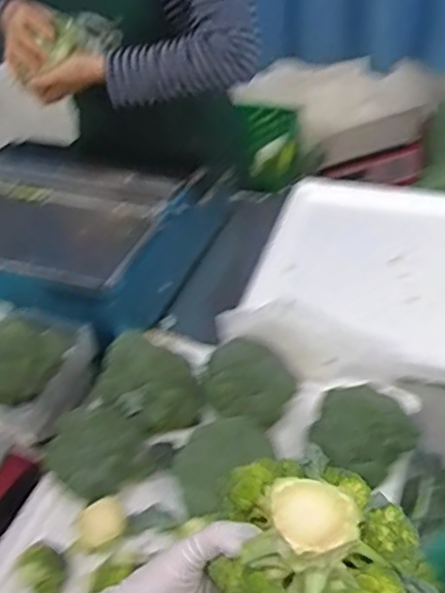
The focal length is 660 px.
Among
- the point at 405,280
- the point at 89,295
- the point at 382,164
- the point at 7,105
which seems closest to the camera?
the point at 89,295

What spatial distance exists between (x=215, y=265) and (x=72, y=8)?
0.472 m

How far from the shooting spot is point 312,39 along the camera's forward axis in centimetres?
180.2

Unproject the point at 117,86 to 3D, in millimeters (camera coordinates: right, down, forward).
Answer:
(-165, -326, 1070)

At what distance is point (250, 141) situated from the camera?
1.952 m

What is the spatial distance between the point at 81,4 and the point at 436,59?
1043mm

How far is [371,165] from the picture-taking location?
1757mm

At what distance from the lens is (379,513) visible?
1.351 feet

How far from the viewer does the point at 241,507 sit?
15.85 inches

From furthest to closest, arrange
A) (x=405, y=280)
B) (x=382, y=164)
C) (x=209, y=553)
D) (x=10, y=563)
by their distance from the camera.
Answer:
(x=382, y=164), (x=405, y=280), (x=10, y=563), (x=209, y=553)

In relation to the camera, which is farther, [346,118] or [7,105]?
[7,105]

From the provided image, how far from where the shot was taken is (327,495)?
14.43 inches

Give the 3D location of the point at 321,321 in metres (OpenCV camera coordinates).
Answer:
(0.129, 0.034, 0.867)

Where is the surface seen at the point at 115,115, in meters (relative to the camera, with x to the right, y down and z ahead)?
(-0.210, -0.354, 1.337)

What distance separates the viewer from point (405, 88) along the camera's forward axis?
1839 millimetres

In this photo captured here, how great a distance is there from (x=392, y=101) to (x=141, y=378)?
1.356 meters

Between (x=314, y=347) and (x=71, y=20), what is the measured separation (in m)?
0.625

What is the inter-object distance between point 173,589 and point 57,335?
1.687ft

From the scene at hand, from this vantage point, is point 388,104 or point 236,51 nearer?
point 236,51

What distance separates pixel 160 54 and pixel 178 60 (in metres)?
0.031

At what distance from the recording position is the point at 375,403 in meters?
0.740

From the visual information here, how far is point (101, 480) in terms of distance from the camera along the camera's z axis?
0.729m

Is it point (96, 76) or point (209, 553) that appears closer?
point (209, 553)
